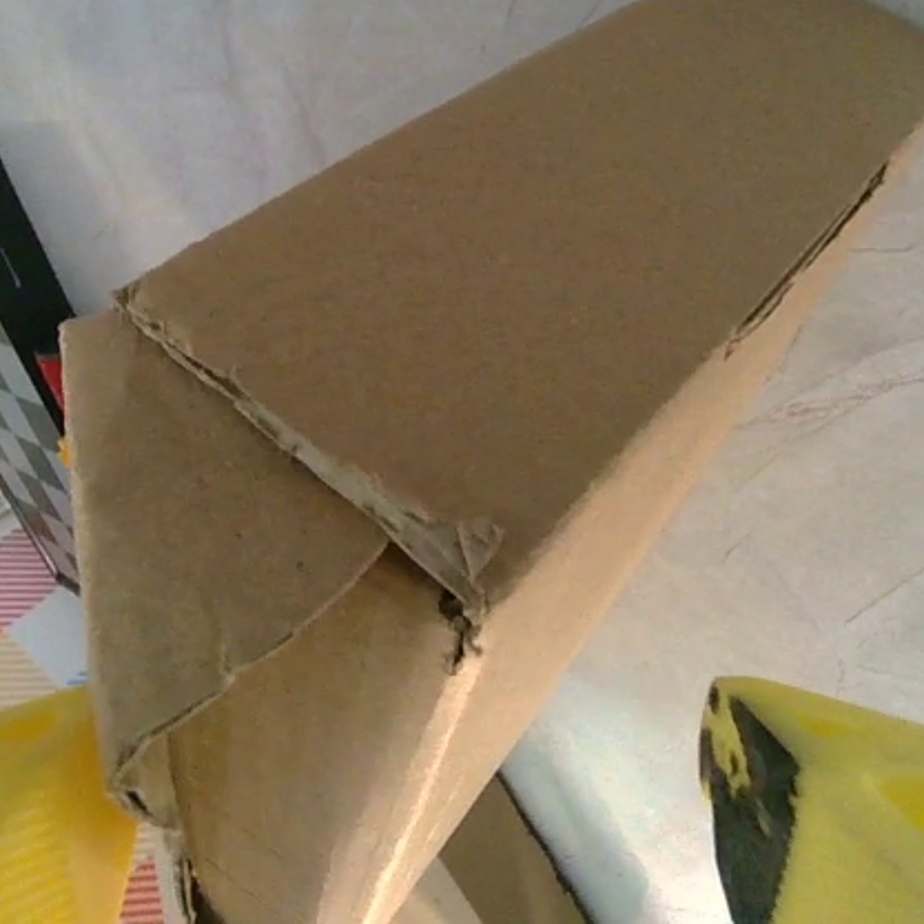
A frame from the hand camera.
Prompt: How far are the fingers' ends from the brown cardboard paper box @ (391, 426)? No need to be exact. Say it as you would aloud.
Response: three centimetres

